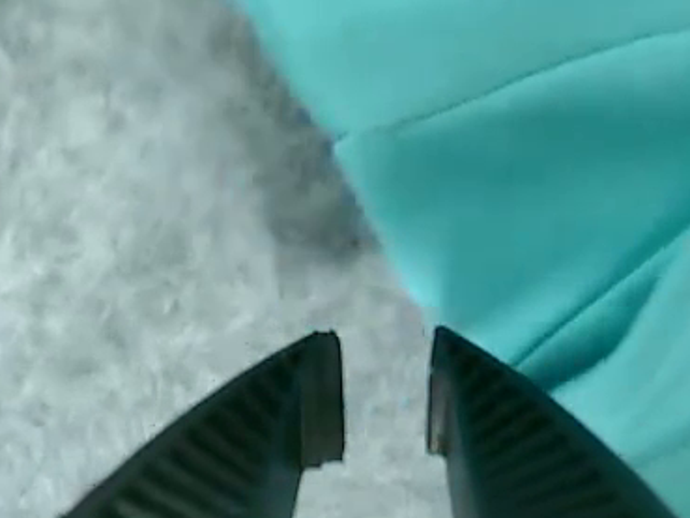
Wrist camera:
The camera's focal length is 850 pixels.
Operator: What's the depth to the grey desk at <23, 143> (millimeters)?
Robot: 123 millimeters
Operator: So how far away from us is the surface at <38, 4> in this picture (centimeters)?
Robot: 11.4 centimeters
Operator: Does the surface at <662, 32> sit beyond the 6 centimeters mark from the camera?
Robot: yes
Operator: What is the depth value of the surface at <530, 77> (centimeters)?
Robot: 11.4 centimeters
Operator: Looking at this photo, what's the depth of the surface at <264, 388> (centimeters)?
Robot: 11.6 centimeters
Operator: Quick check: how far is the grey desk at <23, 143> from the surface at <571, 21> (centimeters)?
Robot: 7.9 centimeters
